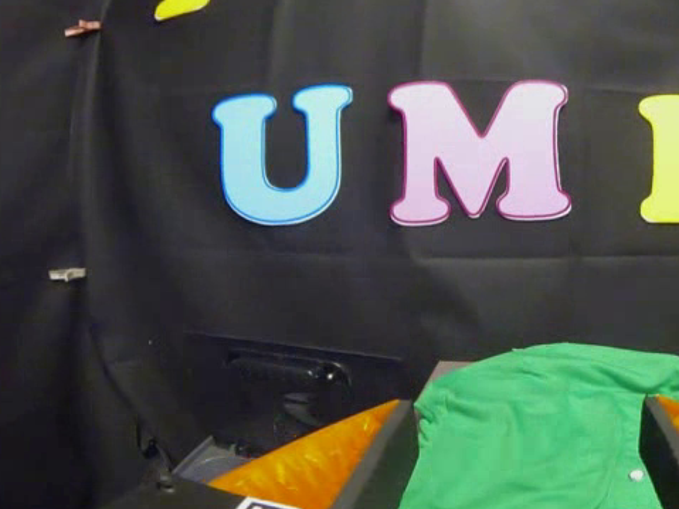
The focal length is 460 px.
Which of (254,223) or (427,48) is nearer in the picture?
(427,48)

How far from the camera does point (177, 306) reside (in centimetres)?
111.5

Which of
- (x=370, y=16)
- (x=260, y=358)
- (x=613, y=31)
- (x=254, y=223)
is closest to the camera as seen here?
(x=260, y=358)

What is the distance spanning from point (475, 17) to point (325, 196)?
51.6cm

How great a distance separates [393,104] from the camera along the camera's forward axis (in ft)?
2.873

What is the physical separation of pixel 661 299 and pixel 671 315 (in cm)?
4.7

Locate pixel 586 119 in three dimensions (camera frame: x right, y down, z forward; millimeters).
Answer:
(455, -299, 757)

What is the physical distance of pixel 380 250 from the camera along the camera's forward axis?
0.931 meters

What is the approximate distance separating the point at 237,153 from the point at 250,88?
163 mm

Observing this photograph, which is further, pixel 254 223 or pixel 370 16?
pixel 254 223

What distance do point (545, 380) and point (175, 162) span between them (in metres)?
0.986

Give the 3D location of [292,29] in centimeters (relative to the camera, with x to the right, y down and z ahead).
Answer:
(-14.8, -54.7, 92.3)

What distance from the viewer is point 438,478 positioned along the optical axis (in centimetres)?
25.4

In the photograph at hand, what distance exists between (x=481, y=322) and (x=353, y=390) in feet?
1.355

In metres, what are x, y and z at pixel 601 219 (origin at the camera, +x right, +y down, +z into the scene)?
(0.494, -0.075, 0.778)

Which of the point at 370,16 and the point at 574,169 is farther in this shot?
the point at 370,16

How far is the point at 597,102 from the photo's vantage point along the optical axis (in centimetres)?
74.3

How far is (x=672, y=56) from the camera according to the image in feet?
2.191

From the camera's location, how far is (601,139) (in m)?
0.753

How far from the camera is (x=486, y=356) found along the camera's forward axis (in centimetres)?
89.1

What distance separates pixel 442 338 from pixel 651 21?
87.7 cm

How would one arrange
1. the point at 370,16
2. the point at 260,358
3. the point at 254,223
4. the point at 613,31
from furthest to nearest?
the point at 254,223
the point at 370,16
the point at 613,31
the point at 260,358

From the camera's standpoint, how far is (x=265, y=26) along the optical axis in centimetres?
94.1
